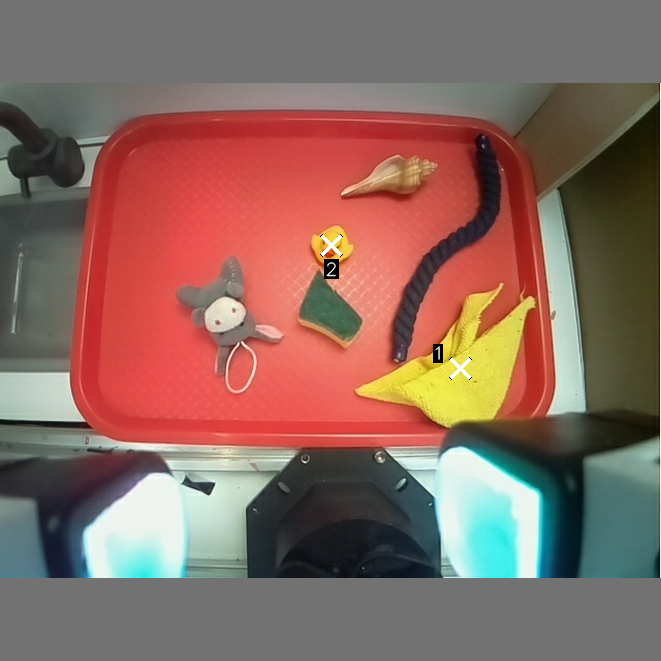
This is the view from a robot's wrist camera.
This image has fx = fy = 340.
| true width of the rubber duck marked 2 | 0.03 metres |
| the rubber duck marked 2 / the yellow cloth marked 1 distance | 0.15 metres |
